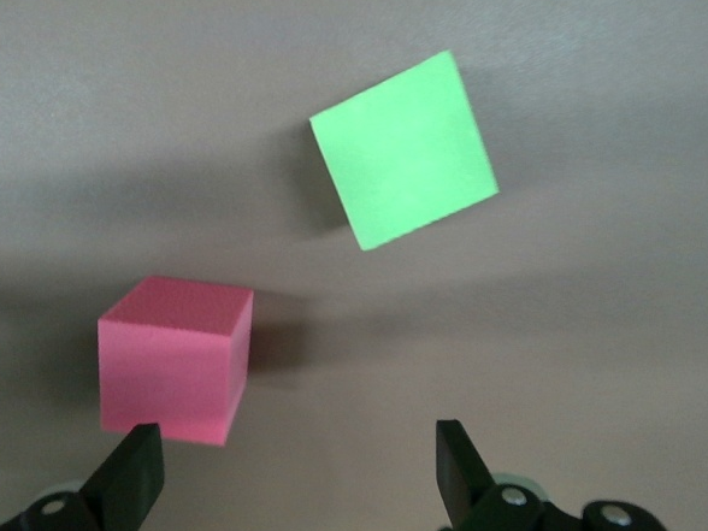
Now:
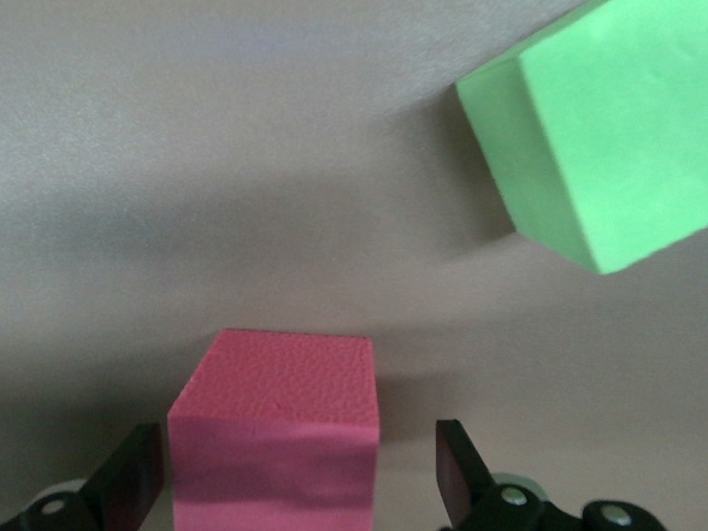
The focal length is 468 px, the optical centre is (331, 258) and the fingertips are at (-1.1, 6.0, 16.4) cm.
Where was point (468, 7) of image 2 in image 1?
[325, 68]
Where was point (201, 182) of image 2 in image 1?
[138, 170]
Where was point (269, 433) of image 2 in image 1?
[162, 337]
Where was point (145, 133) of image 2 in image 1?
[99, 133]
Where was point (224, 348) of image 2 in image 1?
[146, 287]
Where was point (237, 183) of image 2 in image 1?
[163, 173]
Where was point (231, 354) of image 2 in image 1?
[150, 290]
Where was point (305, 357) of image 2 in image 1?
[200, 295]
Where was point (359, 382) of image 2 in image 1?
[230, 312]
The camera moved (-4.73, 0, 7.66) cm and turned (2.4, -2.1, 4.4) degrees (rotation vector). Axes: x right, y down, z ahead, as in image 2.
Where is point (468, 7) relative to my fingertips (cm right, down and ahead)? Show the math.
Match in image 1: (325, 68)
Lens distortion: small
Without the rotation = (325, 68) rotated by (-2.4, 2.1, -4.4) degrees = (329, 91)
Disparity in x = 329 - 468 = -139 px
Pixels from centre = 329 - 331 = -2 px
Depth = (focal length × move right - pixels from centre × move ahead) / disparity = (468 × (-4.73) - (-2) × 7.66) / (-139) = (-2213.64 - (-15.32)) / (-139) = -2198.32 / (-139) = 15.8 cm
Right of the camera = (x - centre x) × depth / focal length = (468 - 331) × 15.8 / 468 = 4.6 cm
Down from the camera = (y - centre y) × depth / focal length = (7 - 258) × 15.8 / 468 = -8.5 cm
From the fingertips = (right, down, depth) - fingertips = (4.6, -8.5, 15.8) - (-1.1, 6.0, 16.4) = (5.7, -14.5, -0.6) cm
Between the fingers? no
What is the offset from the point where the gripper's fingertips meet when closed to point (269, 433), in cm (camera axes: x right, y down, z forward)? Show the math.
Match in image 1: (162, 337)
Lens distortion: small
Without the rotation = (162, 337) rotated by (-2.4, 2.1, -4.4) degrees = (187, 368)
Disparity in x = 187 - 269 = -82 px
Pixels from centre = 187 - 331 = -144 px
Depth = (focal length × move right - pixels from centre × move ahead) / disparity = (468 × (-4.73) - (-144) × 7.66) / (-82) = (-2213.64 - (-1103.04)) / (-82) = -1110.6 / (-82) = 13.5 cm
Right of the camera = (x - centre x) × depth / focal length = (269 - 331) × 13.5 / 468 = -1.8 cm
Down from the camera = (y - centre y) × depth / focal length = (433 - 258) × 13.5 / 468 = 5.0 cm
From the fingertips = (right, down, depth) - fingertips = (-1.8, 5.0, 13.5) - (-1.1, 6.0, 16.4) = (-0.7, -1.0, -2.9) cm
Between the fingers? maybe
